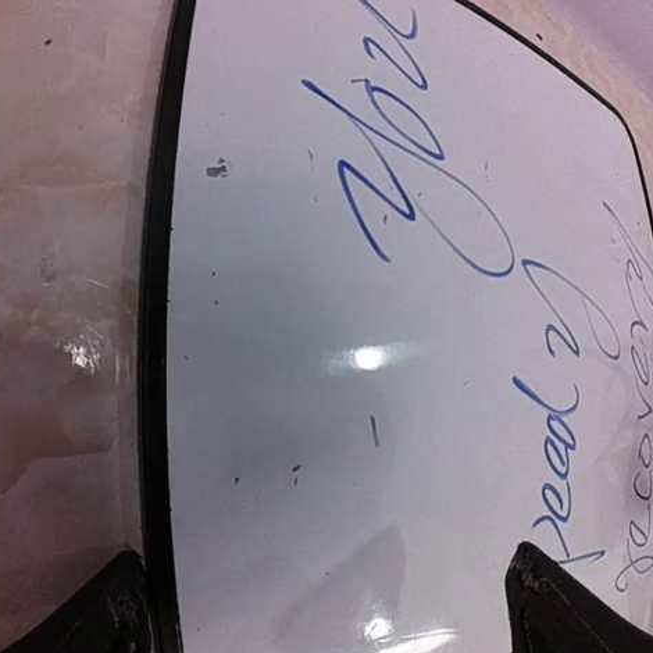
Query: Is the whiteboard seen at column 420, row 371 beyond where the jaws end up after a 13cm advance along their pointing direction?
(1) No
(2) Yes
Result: (1)
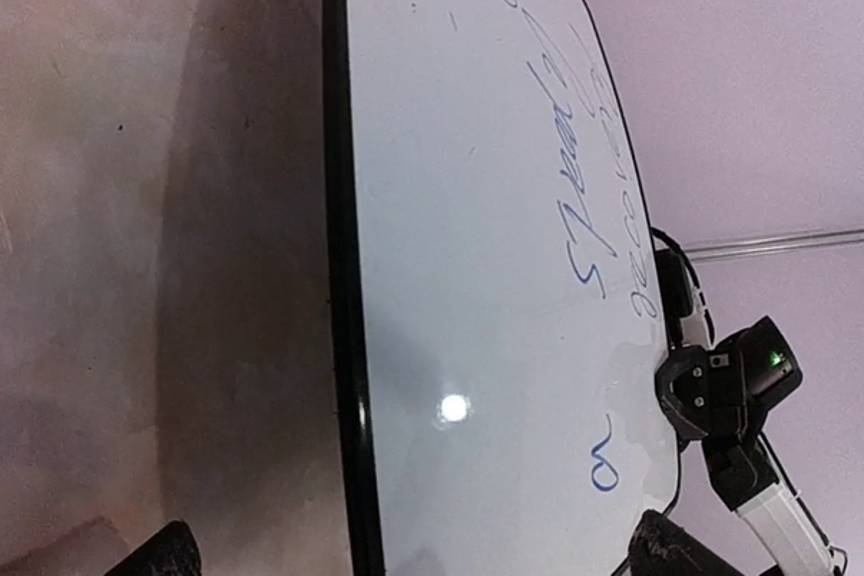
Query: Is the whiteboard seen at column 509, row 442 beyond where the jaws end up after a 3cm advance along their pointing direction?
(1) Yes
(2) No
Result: (1)
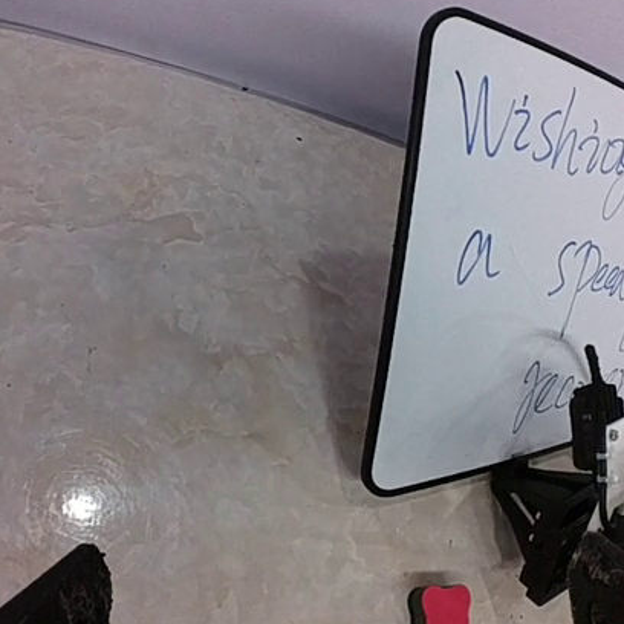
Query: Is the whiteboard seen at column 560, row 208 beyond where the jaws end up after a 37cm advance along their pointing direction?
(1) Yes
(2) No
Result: (2)
